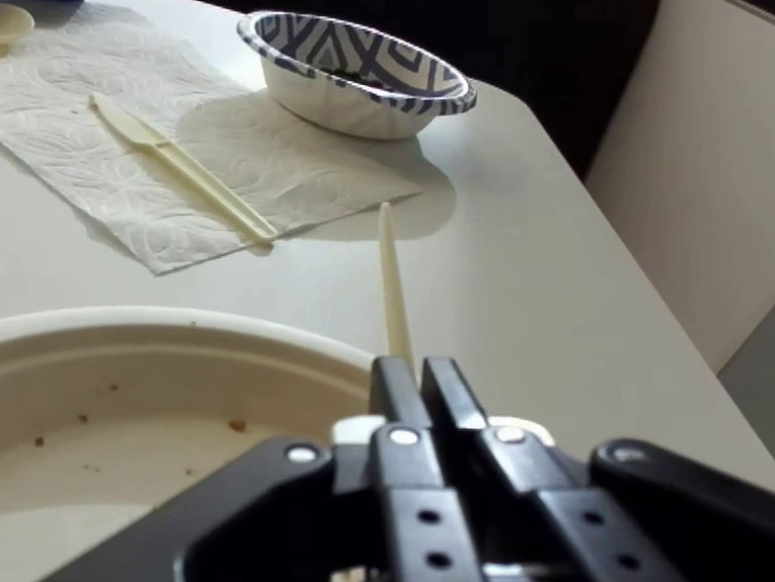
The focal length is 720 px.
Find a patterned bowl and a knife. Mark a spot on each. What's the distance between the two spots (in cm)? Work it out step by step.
Patterned bowl: at (324, 96), depth: about 39.4 cm
Knife: at (196, 181), depth: about 31.8 cm
Difference in the image plane: about 8.7 cm
Depth difference = 39.4 - 31.8 = 7.6 cm
Total distance = sqrt(difference in the image plane^2 + depth difference^2) = sqrt(8.7^2 + 7.6^2) = 11.6 cm
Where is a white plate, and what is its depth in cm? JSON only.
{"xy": [77, 334], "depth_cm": 18.5}
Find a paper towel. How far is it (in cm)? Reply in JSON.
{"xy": [38, 122], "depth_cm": 33.2}
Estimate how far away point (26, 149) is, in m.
0.308
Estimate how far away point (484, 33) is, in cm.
103.5
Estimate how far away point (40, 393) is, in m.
0.181
